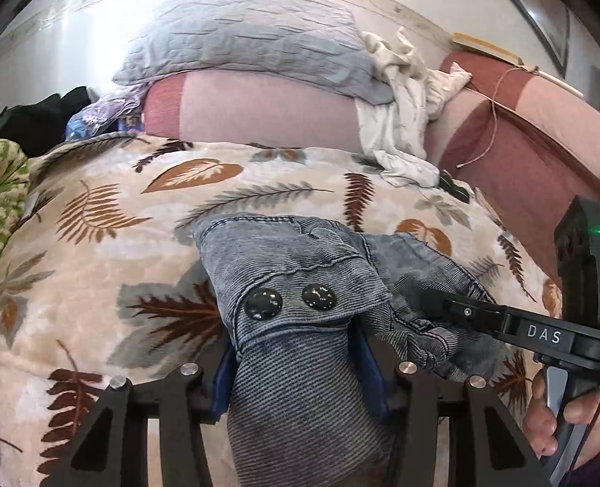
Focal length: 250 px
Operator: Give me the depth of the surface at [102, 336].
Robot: 0.151m
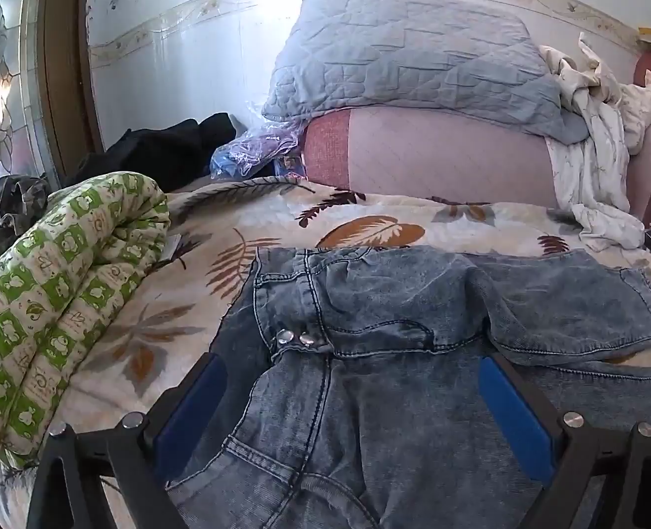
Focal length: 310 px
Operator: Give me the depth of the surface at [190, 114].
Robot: 0.829m
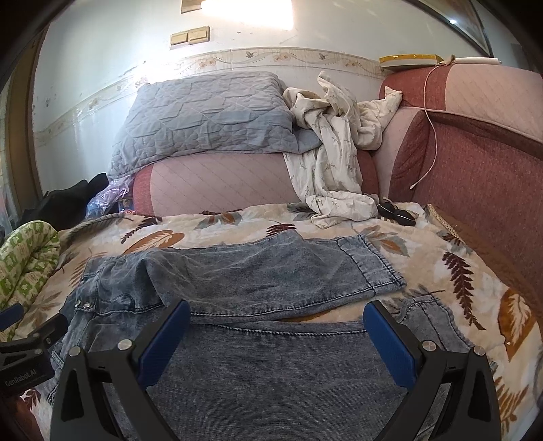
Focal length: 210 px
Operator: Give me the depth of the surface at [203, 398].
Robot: 0.152m
